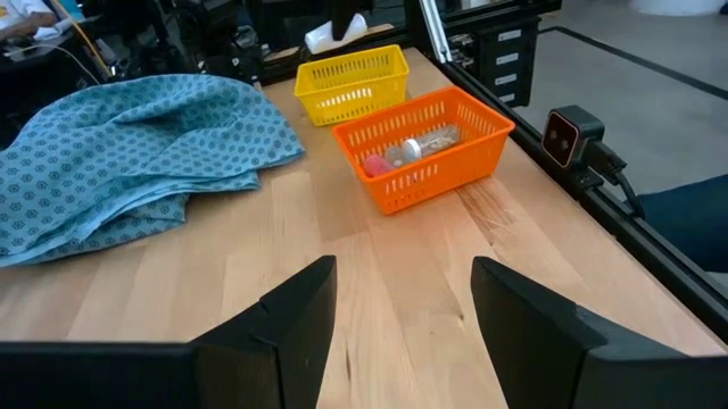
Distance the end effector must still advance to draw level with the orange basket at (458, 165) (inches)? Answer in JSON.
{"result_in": 10.0}

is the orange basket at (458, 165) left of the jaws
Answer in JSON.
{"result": false}

